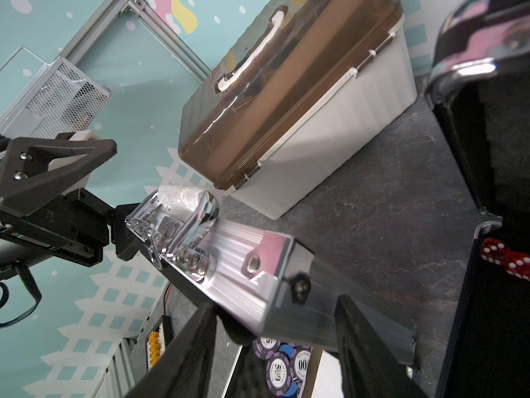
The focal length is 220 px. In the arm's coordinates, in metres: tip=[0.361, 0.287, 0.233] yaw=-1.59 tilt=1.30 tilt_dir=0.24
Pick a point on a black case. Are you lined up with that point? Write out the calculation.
Black case: at (509, 92)
Where the gripper would land, going straight down: (273, 320)
Gap right in the image ≈ 0.115 m
Gap up in the image ≈ 0.066 m
Image right, in the arm's axes = (cos(yaw), sin(yaw)) = (cos(-1.59), sin(-1.59)) = (-0.019, -1.000)
Image up, in the arm's axes = (-sin(yaw), cos(yaw)) = (1.000, -0.019)
Move = gap right * image right + gap up * image up = 0.115 * (-0.019, -1.000) + 0.066 * (1.000, -0.019) = (0.064, -0.116) m
Target = tip + move = (0.361, 0.287) + (0.064, -0.116) = (0.425, 0.171) m
Length of the move = sqrt(0.064^2 + (-0.116)^2) = 0.132 m
Lined up (within 0.02 m)? 0.132 >= 0.02, so no
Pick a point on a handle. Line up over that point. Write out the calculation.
Handle: at (278, 18)
Where the gripper would land, going straight down: (273, 320)
Gap right in the image ≈ 0.020 m
Gap up in the image ≈ 0.347 m
Image right, in the arm's axes = (cos(yaw), sin(yaw)) = (cos(-1.59), sin(-1.59)) = (-0.019, -1.000)
Image up, in the arm's axes = (-sin(yaw), cos(yaw)) = (1.000, -0.019)
Move = gap right * image right + gap up * image up = 0.020 * (-0.019, -1.000) + 0.347 * (1.000, -0.019) = (0.347, -0.027) m
Target = tip + move = (0.361, 0.287) + (0.347, -0.027) = (0.708, 0.260) m
Length of the move = sqrt(0.347^2 + (-0.027)^2) = 0.348 m
Lined up before the move (within 0.02 m)? 0.348 >= 0.02, so no
